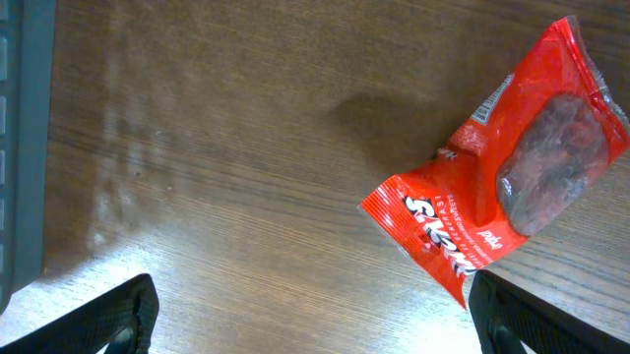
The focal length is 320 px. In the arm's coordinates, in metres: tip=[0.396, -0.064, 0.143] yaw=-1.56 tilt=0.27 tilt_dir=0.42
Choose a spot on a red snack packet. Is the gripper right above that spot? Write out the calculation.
Red snack packet: pixel (502, 187)
Where the gripper would land: (336, 181)
Offset right in the picture: about 0.093 m
Offset up in the picture: about 0.012 m
Picture right, in the arm's axes = (cos(yaw), sin(yaw)) = (cos(-1.56), sin(-1.56)) = (0.011, -1.000)
Picture up, in the arm's axes = (-sin(yaw), cos(yaw)) = (1.000, 0.011)
Move = offset right * picture right + offset up * picture up = 0.093 * (0.011, -1.000) + 0.012 * (1.000, 0.011) = (0.013, -0.093) m
Goal = tip + move = (0.396, -0.064) + (0.013, -0.093) = (0.409, -0.157) m
Distance to move = sqrt(0.013^2 + (-0.093)^2) = 0.094 m
Lined up (within 0.02 m)? 0.094 >= 0.02, so no
